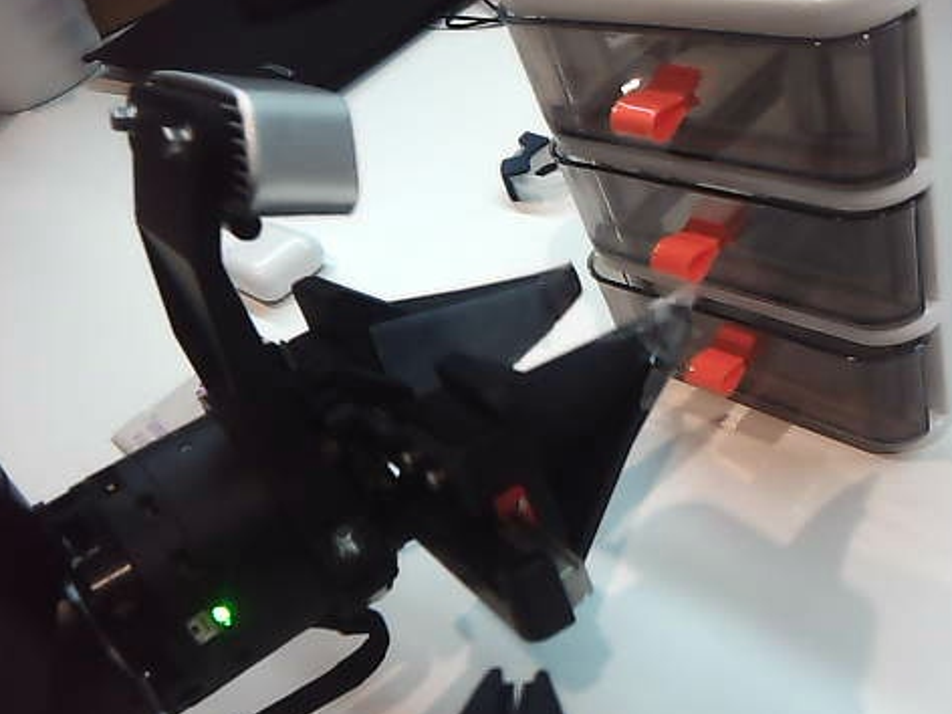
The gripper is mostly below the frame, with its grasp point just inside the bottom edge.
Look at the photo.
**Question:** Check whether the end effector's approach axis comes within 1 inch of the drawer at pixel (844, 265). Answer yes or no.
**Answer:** no

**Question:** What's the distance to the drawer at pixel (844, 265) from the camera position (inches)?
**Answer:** about 10.3 inches

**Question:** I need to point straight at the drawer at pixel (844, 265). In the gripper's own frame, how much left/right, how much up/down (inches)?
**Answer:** 2.9 inches right, 1.4 inches down

